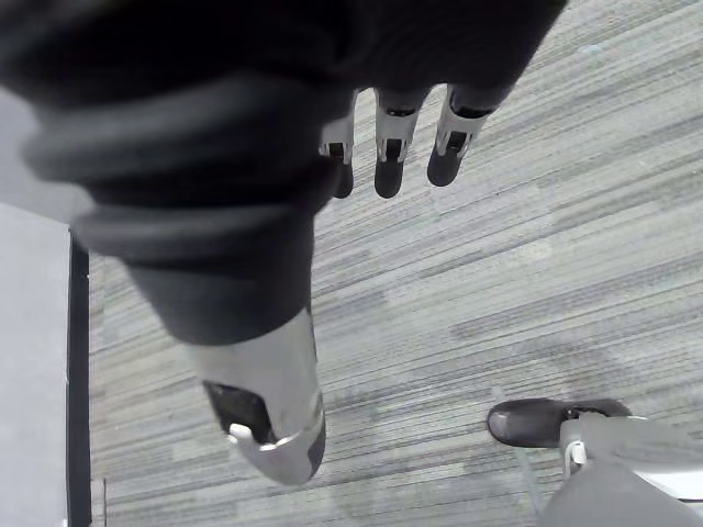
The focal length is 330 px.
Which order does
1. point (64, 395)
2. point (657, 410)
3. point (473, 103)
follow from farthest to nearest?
point (64, 395) → point (657, 410) → point (473, 103)

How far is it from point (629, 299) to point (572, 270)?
3.44 inches

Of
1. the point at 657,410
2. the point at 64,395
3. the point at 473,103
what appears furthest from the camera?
the point at 64,395

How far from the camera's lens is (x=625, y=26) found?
1.975ft

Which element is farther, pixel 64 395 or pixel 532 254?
pixel 64 395

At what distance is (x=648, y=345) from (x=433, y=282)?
0.329 m

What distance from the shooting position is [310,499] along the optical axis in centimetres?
61.2

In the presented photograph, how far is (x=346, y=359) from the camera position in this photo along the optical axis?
2.129 feet

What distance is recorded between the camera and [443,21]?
0.158 feet

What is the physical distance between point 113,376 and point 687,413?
1.231 m

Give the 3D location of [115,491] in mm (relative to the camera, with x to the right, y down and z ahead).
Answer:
(-558, 529, 804)

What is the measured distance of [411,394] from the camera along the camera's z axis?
1.935ft

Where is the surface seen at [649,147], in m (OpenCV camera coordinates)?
(0.509, -0.213, 0.545)

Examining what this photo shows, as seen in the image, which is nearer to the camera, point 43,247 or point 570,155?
point 570,155

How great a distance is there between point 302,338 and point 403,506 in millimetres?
620

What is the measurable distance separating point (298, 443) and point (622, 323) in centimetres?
60.2

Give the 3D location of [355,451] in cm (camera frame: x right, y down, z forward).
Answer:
(2.2, 32.1, 60.3)

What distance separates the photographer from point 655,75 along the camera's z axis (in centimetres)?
56.4

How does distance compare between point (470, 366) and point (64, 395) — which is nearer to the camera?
point (470, 366)

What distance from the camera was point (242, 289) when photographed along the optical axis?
0.055 metres

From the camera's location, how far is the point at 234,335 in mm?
63

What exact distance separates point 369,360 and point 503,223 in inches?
13.86

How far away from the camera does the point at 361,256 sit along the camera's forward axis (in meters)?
0.687
